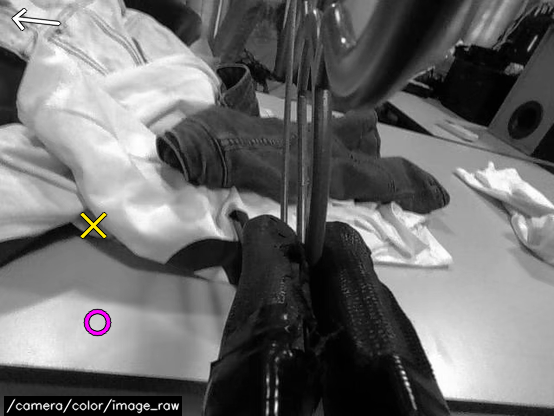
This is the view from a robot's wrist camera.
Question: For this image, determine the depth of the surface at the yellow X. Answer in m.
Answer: It's 0.259 m away.

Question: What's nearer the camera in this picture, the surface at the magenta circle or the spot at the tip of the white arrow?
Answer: The nearer one is the surface at the magenta circle.

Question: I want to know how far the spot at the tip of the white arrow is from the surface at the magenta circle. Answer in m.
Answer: Estimated: 0.283 m.

